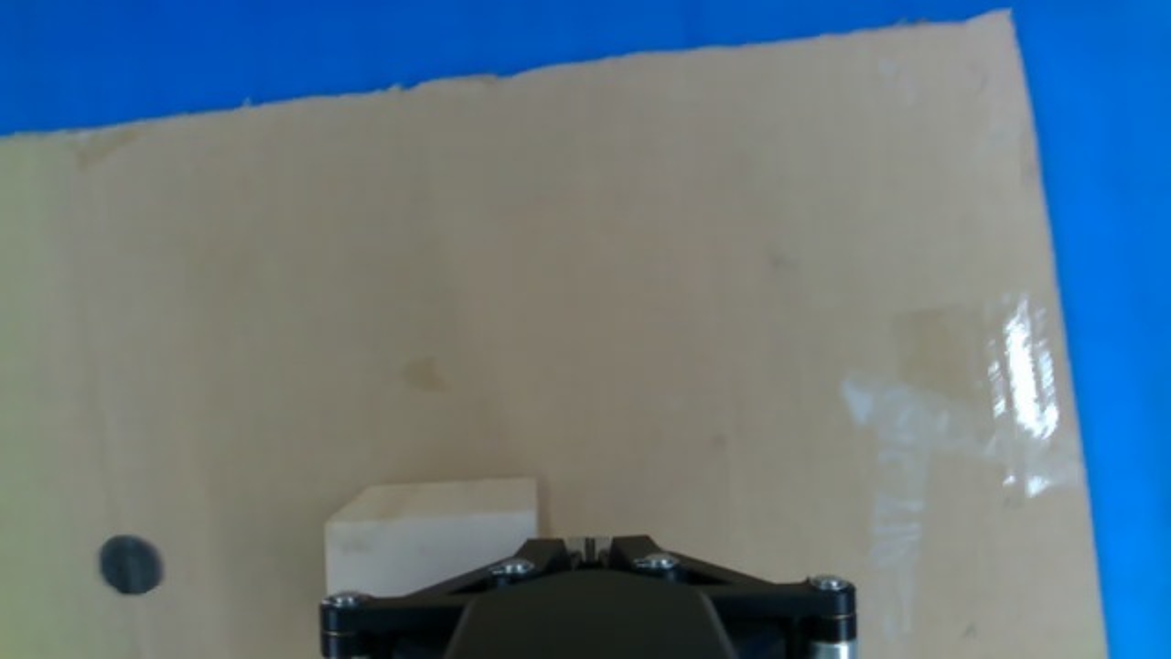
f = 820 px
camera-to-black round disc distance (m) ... 0.296
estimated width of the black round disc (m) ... 0.022
